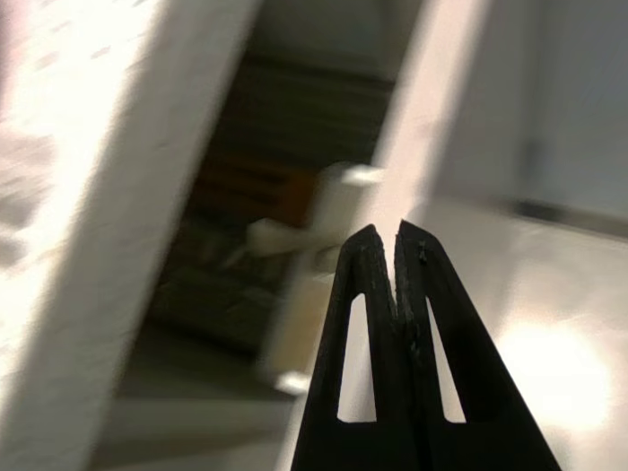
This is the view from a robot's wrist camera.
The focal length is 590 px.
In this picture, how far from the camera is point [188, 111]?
about 19.3 centimetres

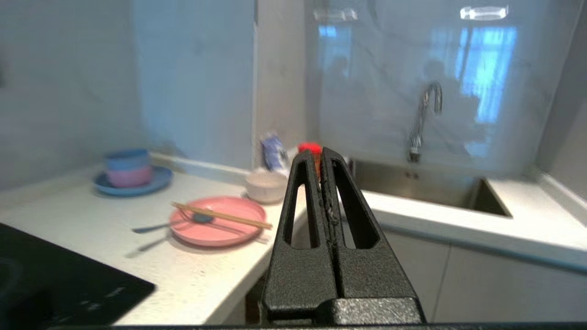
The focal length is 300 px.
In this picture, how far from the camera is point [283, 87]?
about 93.9 centimetres

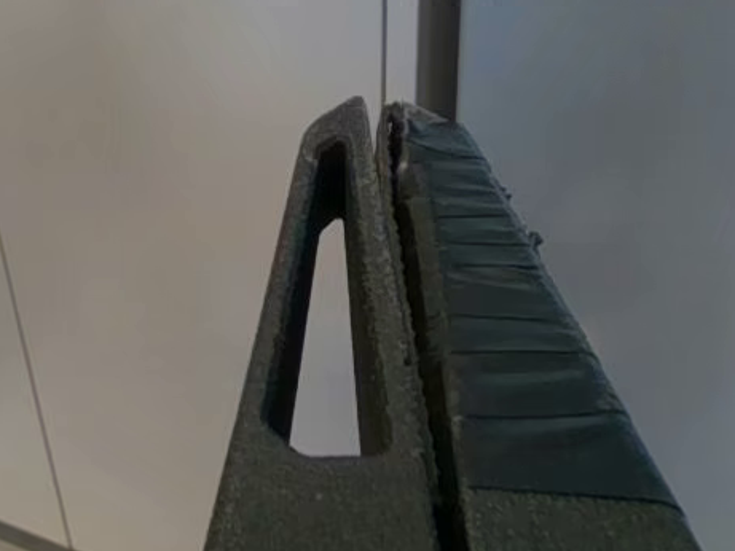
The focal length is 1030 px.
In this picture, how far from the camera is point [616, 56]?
about 42.5 centimetres

